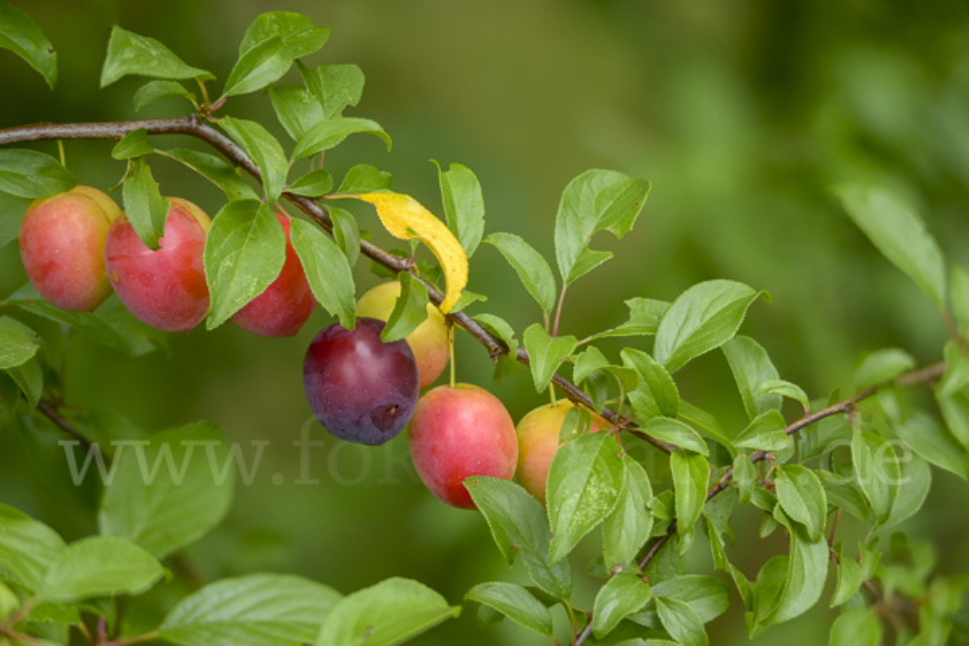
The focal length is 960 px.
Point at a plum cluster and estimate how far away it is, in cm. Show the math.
Pixel: (335, 360)
Endpoints: (29, 210), (548, 462)
Size in pixels = sqrt((548 - 29)^2 + (462 - 210)^2) = 577 px
Real size: about 13.6 cm
Depth = focal length * real size / size in pixels = 960 * 13.6 / 577 = 22.6 cm
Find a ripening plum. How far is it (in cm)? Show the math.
Pixel: (162, 268)
Endpoints: (163, 330), (167, 197)
Size in pixels = sqrt((167 - 163)^2 + (330 - 197)^2) = 133 px
Real size: about 3.0 cm
Depth = focal length * real size / size in pixels = 960 * 3.0 / 133 = 21.7 cm
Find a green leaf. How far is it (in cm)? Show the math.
Pixel: (168, 488)
Endpoints: (102, 533), (226, 444)
Size in pixels = sqrt((226 - 102)^2 + (533 - 444)^2) = 153 px
Real size: about 2.9 cm
Depth = focal length * real size / size in pixels = 960 * 2.9 / 153 = 18.2 cm
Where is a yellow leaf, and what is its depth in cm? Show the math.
Pixel: (428, 234)
Endpoints: (383, 192), (465, 285)
Size in pixels = sqrt((465 - 383)^2 + (285 - 192)^2) = 124 px
Real size: about 2.7 cm
Depth = focal length * real size / size in pixels = 960 * 2.7 / 124 = 20.9 cm
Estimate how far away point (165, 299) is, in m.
0.218
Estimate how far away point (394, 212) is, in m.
0.207
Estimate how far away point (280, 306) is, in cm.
22.5
